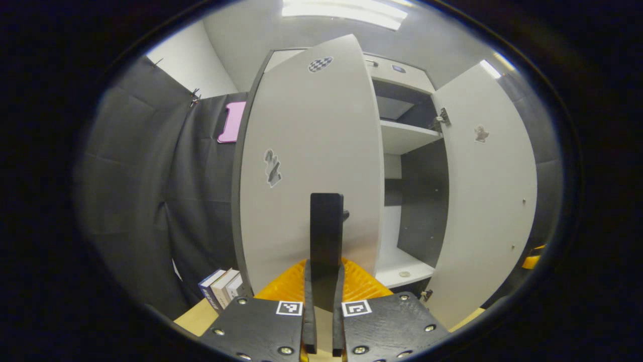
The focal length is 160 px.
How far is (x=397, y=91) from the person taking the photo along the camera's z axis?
0.634 feet

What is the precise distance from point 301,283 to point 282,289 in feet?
0.047

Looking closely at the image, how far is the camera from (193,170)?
0.310 metres

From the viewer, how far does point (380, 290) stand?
67mm

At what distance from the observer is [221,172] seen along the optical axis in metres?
0.330

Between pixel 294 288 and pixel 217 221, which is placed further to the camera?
pixel 217 221

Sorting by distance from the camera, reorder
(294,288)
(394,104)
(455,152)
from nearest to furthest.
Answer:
(294,288) < (455,152) < (394,104)

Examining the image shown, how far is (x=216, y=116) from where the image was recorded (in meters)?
0.332

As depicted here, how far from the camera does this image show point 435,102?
0.188m

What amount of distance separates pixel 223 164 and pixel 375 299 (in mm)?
395

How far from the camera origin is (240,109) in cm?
34.3

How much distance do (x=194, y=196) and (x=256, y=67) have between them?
0.911 metres

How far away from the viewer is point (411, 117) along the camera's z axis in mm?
261

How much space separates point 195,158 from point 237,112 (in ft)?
0.567

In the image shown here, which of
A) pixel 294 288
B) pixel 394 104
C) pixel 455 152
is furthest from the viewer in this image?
pixel 394 104

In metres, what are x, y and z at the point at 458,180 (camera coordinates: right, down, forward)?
(0.212, -0.005, 0.180)

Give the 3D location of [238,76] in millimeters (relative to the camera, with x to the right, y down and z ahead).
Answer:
(-525, -774, 709)

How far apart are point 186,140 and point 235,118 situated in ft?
0.523

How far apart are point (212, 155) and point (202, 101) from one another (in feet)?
0.713

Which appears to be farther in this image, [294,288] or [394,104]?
[394,104]

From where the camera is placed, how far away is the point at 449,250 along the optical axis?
0.174 m

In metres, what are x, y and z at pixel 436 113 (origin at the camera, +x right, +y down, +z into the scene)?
(0.197, -0.135, 0.195)
